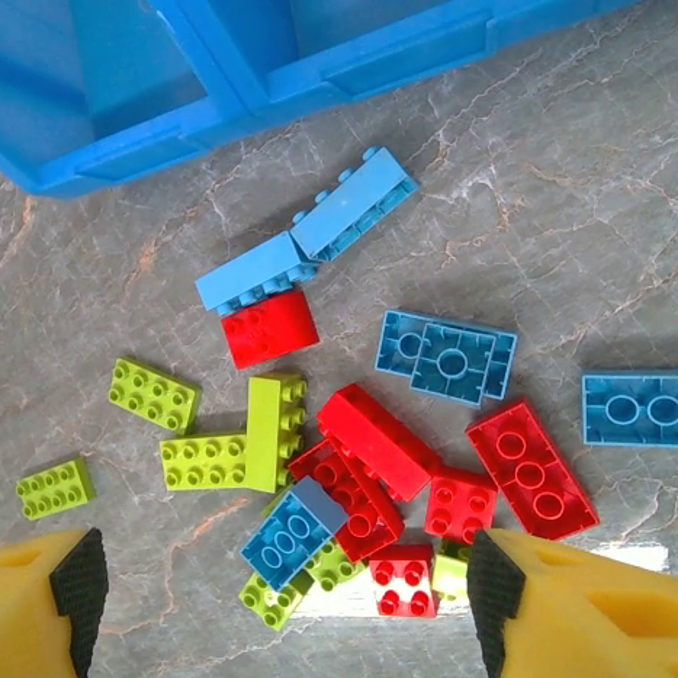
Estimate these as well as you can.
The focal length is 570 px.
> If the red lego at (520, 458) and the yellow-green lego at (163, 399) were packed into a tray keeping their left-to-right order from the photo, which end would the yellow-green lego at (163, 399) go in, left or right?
left
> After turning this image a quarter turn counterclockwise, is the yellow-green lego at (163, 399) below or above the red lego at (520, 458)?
below
